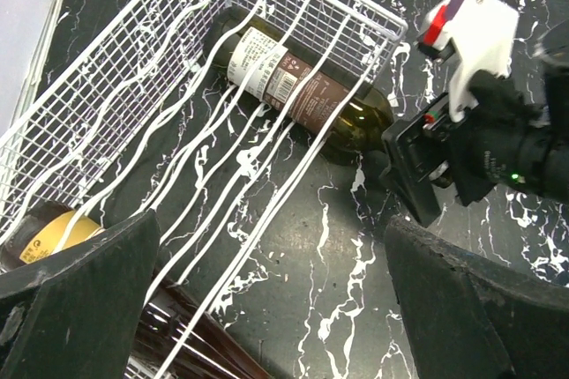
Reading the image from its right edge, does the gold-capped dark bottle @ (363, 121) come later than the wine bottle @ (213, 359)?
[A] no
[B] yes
A
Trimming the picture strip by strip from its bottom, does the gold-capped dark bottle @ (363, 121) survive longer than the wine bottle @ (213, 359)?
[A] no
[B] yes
B
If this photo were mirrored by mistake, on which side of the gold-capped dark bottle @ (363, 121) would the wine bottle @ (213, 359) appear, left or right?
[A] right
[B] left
A
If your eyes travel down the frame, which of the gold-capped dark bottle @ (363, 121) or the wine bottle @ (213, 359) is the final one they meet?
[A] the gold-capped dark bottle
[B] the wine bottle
B
